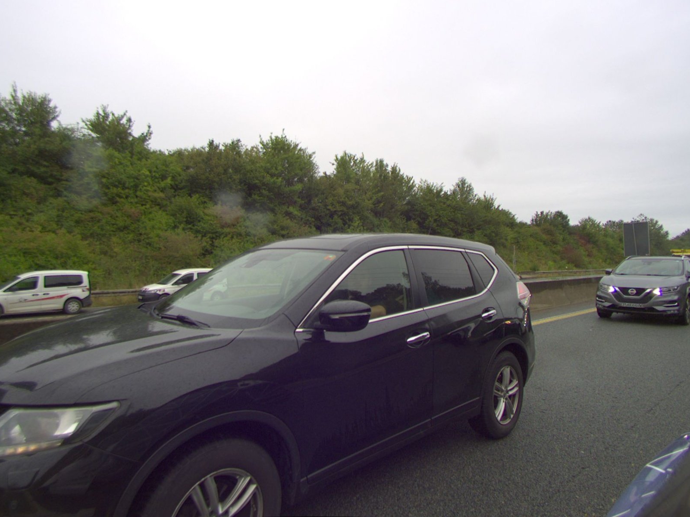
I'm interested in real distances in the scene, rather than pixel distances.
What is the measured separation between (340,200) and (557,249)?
53.1 m

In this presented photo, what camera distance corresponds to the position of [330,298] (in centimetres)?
371

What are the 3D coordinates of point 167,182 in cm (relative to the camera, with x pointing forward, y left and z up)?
(3296, 1408, 583)

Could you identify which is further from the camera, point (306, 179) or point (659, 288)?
point (306, 179)

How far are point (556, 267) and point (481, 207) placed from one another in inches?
655

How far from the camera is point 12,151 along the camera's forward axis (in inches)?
1127

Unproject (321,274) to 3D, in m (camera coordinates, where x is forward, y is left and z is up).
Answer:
(2.58, 0.15, -0.09)

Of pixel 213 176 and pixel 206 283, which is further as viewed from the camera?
pixel 213 176

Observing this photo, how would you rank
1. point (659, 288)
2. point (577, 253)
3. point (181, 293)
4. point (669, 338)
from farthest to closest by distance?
1. point (577, 253)
2. point (659, 288)
3. point (669, 338)
4. point (181, 293)

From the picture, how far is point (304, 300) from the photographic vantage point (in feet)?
13.0

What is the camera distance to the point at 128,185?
31.3m

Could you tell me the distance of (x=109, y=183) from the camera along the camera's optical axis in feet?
100

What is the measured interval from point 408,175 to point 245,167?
2955cm

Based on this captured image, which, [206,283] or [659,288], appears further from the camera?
[659,288]

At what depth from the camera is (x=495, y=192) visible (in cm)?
6697

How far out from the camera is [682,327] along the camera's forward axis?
9.62 metres

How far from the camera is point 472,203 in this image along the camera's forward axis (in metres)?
64.5

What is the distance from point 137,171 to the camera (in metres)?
32.9

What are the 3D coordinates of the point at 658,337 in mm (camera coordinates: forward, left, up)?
(8483, -5869, -1429)

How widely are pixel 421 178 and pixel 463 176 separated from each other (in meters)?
5.81

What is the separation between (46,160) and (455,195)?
4651cm

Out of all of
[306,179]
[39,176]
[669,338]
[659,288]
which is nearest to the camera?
[669,338]

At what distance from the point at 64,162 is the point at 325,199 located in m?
22.5
